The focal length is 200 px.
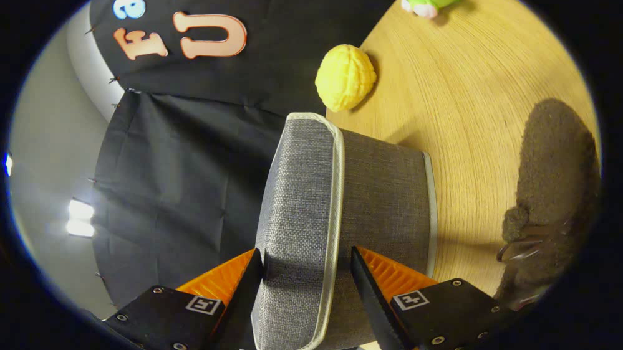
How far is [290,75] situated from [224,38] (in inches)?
13.31

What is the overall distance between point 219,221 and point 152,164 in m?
0.53

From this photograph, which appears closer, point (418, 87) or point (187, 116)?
point (418, 87)

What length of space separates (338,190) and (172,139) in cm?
106.3

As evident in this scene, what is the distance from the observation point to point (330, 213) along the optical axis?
0.15 metres

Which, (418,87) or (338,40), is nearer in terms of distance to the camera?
(418,87)

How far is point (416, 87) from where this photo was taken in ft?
0.85

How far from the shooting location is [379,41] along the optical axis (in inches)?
14.76

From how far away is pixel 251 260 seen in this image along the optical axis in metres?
0.13

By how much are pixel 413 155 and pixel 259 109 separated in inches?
36.07

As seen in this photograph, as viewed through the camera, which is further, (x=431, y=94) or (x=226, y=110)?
(x=226, y=110)

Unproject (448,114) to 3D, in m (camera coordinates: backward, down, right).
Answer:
(-0.197, -0.082, 0.166)

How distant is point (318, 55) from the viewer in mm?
625

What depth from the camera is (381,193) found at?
0.602 ft

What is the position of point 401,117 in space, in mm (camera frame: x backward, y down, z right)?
(-293, -104, 145)

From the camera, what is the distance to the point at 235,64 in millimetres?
702

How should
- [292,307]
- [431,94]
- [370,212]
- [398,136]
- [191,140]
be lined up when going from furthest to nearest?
1. [191,140]
2. [398,136]
3. [431,94]
4. [370,212]
5. [292,307]

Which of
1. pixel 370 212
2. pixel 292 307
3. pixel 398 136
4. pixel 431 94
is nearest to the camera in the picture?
pixel 292 307

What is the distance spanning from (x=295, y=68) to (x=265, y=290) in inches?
32.81

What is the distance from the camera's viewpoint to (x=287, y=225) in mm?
147

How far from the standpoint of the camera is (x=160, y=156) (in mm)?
876

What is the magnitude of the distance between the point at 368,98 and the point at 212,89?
860 mm

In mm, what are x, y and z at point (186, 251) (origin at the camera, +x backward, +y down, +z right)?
(-839, 459, -633)
